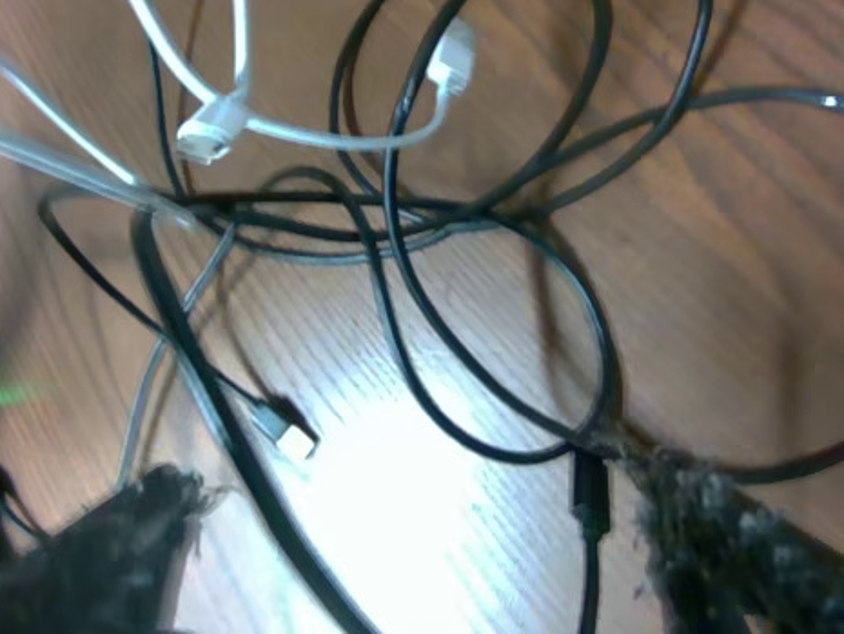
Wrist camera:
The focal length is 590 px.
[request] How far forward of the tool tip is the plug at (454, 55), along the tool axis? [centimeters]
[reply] About 19.6 cm.
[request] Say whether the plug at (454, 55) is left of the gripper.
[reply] No.
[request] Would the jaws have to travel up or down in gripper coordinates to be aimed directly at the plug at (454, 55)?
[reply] Up.
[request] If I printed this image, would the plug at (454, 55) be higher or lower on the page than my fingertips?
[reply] Higher.
